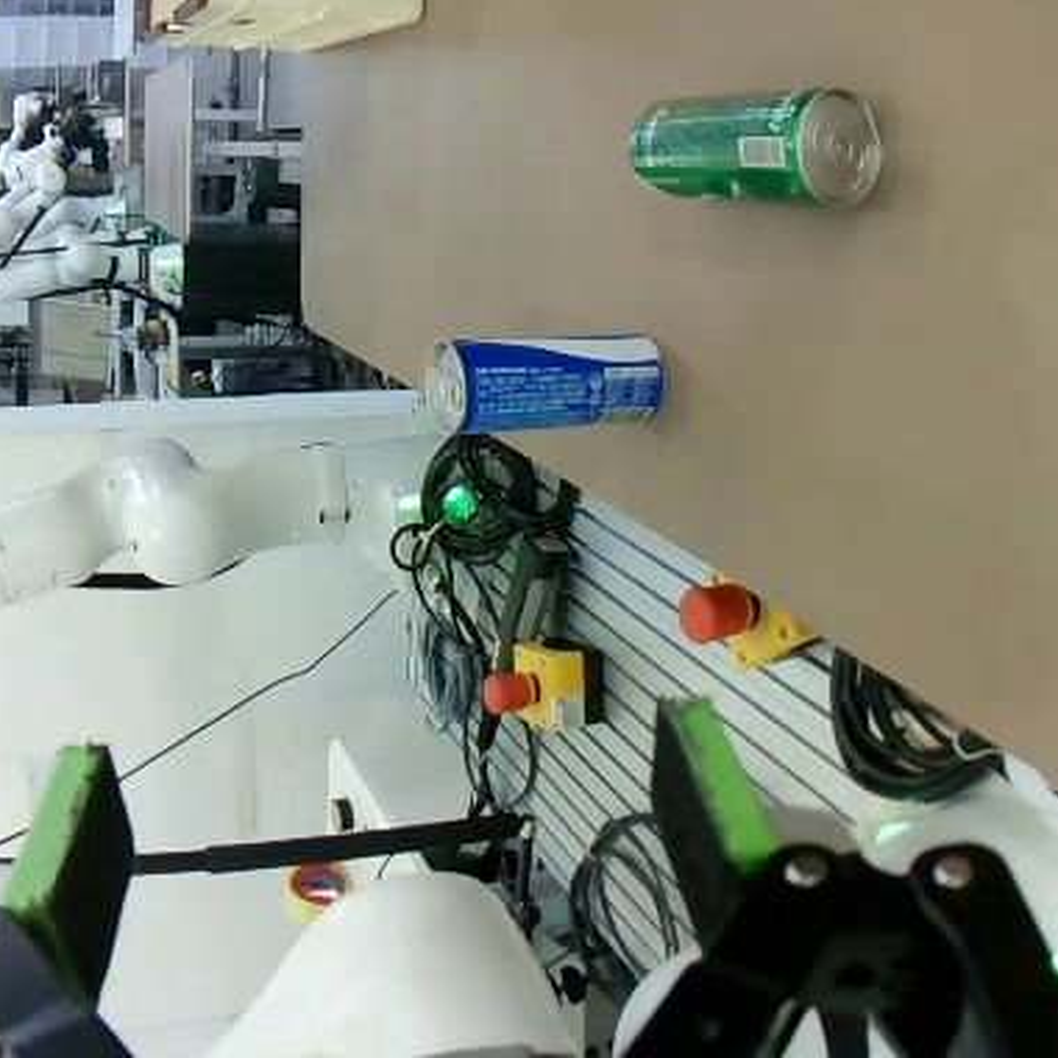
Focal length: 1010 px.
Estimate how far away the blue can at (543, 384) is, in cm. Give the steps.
Actual size ≈ 13.8 cm
Endpoints: (427, 389), (663, 380)
Apparent size = √((663 − 427)² + (389 − 380)²) = 236 px
Distance = focal length × actual size ÷ apparent size = 1010 × 13.8 ÷ 236 = 59.1 cm
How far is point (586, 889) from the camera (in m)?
0.911
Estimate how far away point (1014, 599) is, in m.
0.346
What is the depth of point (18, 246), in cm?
304.1
